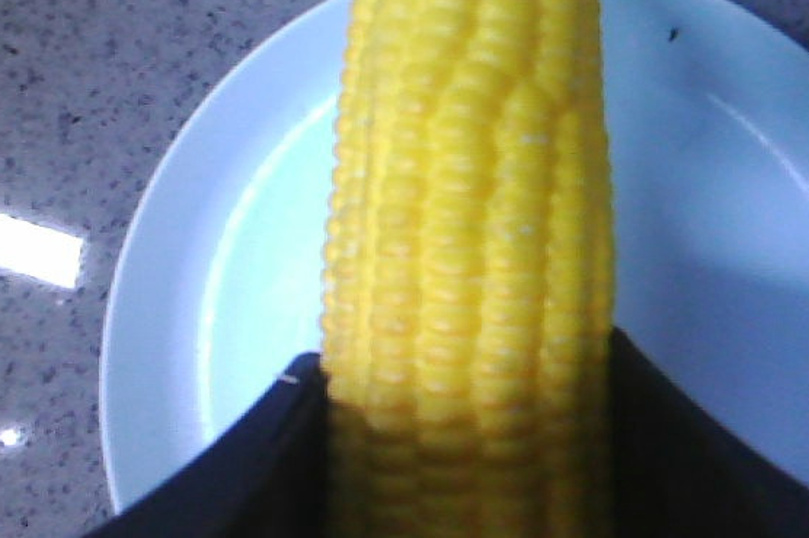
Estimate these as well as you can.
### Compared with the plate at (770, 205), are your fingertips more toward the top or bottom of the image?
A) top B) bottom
B

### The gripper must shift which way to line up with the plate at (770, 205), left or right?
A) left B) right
B

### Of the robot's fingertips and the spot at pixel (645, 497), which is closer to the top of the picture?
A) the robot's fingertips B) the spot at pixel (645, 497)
A

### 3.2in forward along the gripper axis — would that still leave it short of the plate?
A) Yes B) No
B

